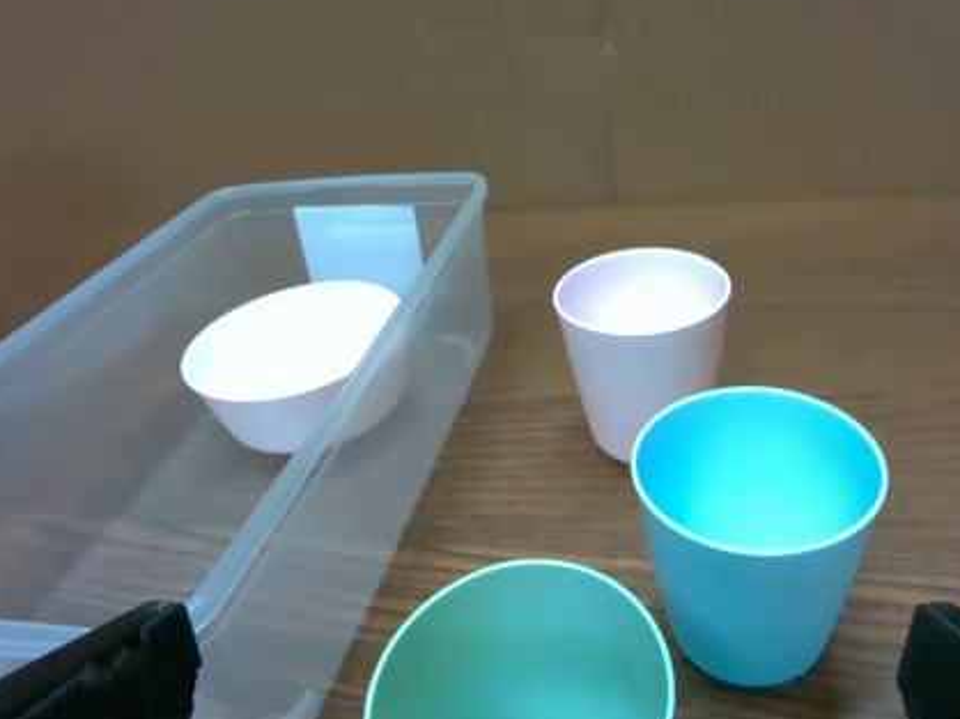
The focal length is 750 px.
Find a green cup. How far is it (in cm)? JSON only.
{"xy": [522, 699], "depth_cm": 23.0}
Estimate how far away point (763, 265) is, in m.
0.505
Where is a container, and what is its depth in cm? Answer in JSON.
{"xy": [56, 499], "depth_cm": 34.8}
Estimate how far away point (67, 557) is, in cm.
35.3
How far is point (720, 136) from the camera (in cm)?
57.0
